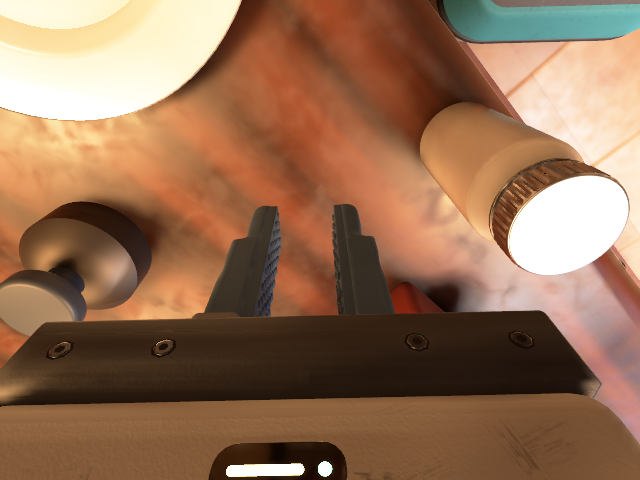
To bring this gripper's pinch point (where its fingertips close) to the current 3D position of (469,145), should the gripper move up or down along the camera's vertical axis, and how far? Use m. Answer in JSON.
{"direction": "up", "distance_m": 0.042}

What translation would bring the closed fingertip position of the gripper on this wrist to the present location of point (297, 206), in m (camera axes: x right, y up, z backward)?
(-0.012, 0.019, -0.116)

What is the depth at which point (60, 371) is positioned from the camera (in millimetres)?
66

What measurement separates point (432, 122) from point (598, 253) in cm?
13.0

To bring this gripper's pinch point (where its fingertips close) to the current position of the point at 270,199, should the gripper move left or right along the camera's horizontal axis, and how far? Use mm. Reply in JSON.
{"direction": "left", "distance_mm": 32}

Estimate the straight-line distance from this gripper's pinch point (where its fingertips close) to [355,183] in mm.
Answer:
118

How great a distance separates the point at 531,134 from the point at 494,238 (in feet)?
0.168

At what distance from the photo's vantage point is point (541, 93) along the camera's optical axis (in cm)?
95.2

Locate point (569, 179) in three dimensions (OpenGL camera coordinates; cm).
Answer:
(9.3, 2.3, -13.2)

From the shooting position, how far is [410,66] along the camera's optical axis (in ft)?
0.754

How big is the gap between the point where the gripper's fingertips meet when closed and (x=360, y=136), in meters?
0.116

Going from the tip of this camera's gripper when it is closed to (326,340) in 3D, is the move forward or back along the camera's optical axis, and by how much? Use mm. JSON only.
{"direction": "back", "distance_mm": 92}

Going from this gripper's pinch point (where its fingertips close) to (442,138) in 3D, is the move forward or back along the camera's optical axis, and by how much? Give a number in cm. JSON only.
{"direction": "forward", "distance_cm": 5.1}

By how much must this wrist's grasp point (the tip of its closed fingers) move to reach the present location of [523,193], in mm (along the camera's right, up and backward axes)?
(87, 11, 23)

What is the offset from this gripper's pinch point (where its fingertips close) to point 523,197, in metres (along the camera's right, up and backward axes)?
(0.086, 0.009, 0.025)

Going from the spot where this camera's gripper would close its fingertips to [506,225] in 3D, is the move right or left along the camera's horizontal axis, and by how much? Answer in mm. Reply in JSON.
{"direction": "right", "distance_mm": 83}

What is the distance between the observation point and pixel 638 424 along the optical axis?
1.422 feet

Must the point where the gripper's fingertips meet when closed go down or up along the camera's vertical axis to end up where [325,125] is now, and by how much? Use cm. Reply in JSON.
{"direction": "up", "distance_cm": 7.3}

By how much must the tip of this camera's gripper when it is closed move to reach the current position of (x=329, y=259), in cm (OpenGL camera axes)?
(1.4, -2.4, -14.2)

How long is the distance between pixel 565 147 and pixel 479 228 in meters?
0.050
